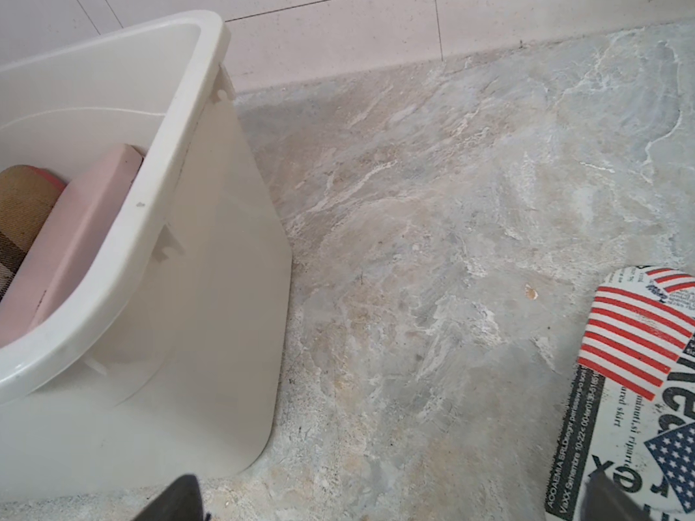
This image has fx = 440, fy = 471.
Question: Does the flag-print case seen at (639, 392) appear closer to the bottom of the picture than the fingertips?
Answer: No.

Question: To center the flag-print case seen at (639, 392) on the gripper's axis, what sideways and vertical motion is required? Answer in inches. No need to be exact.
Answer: Right 5in; down 3in.

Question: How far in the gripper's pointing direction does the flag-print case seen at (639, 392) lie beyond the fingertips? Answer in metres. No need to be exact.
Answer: 0.10m.

